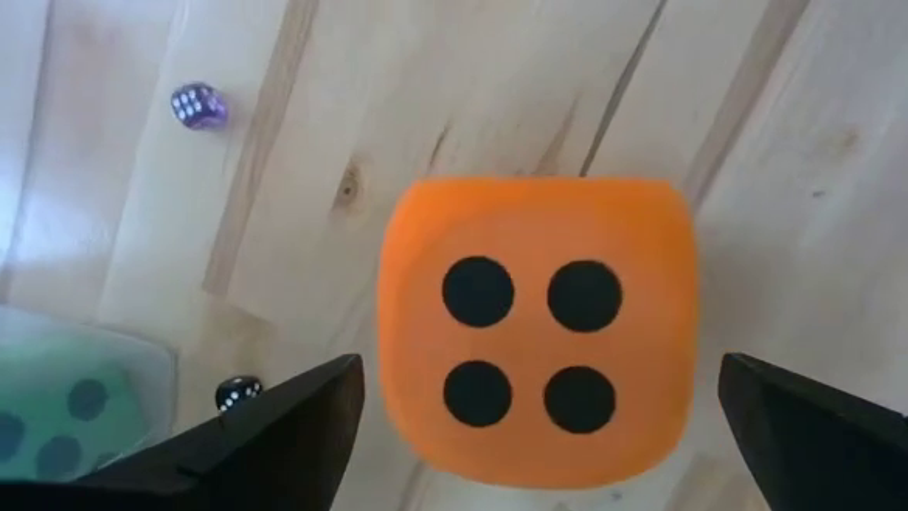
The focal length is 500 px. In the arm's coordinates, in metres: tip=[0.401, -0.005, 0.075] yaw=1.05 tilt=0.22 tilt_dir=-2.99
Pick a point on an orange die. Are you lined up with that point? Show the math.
Orange die: pixel (537, 281)
Going straight down, the gripper lands at: (548, 357)
Offset right in the image: about -0.002 m
Offset up in the image: about 0.017 m
Image right, in the arm's axes = (cos(yaw), sin(yaw)) = (cos(1.05), sin(1.05)) = (0.498, 0.867)
Image up, in the arm's axes = (-sin(yaw), cos(yaw)) = (-0.867, 0.498)
Move = offset right * image right + offset up * image up = -0.002 * (0.498, 0.867) + 0.017 * (-0.867, 0.498) = (-0.016, 0.007) m
Goal = tip + move = (0.401, -0.005) + (-0.016, 0.007) = (0.385, 0.002) m
Length of the move = sqrt((-0.016)^2 + 0.007^2) = 0.017 m
Lined up (within 0.02 m)? 0.017 < 0.02, so yes
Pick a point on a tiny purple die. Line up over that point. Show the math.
Tiny purple die: pixel (196, 103)
Going straight down, the gripper lands at: (548, 357)
Offset right in the image: about -0.137 m
Offset up in the image: about 0.074 m
Image right, in the arm's axes = (cos(yaw), sin(yaw)) = (cos(1.05), sin(1.05)) = (0.498, 0.867)
Image up, in the arm's axes = (-sin(yaw), cos(yaw)) = (-0.867, 0.498)
Move = offset right * image right + offset up * image up = -0.137 * (0.498, 0.867) + 0.074 * (-0.867, 0.498) = (-0.132, -0.082) m
Goal = tip + move = (0.401, -0.005) + (-0.132, -0.082) = (0.269, -0.087) m
Length of the move = sqrt((-0.132)^2 + (-0.082)^2) = 0.155 m
Lined up to begin with (within 0.02 m)? 0.155 >= 0.02, so no
